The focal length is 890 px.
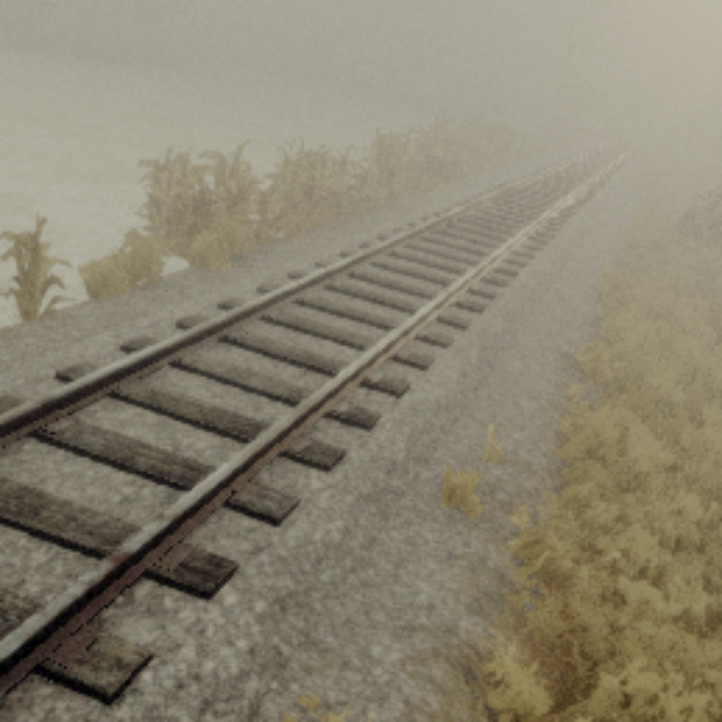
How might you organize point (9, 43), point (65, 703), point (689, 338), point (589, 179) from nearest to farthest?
point (65, 703)
point (689, 338)
point (589, 179)
point (9, 43)

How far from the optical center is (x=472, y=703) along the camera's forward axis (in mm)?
5094

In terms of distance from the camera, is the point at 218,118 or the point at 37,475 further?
the point at 218,118

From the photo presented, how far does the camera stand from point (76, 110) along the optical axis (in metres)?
30.7

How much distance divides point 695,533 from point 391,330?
4205 mm

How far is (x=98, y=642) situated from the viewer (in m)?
4.45

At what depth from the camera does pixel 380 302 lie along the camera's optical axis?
1167cm

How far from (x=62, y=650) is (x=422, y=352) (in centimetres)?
642

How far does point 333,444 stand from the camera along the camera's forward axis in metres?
7.37

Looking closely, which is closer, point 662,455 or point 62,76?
point 662,455

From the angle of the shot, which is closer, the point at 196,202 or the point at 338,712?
the point at 338,712

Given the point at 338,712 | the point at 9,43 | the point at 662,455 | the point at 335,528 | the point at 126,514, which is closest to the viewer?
the point at 338,712

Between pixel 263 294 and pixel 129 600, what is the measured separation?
6517 mm

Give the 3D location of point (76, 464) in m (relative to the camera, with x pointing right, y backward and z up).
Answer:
(-1.99, -6.21, -0.73)

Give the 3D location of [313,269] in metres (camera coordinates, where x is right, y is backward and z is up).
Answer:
(-0.68, -12.76, 1.28)

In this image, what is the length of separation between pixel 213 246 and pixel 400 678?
8442mm

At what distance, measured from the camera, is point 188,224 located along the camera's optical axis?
578 inches

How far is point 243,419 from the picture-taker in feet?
24.1

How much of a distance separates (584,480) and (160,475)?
4023 millimetres

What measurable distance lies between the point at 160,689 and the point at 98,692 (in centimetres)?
31

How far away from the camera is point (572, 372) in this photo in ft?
38.4

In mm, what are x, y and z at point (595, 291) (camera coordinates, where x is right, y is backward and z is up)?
(4316, -16573, 1256)
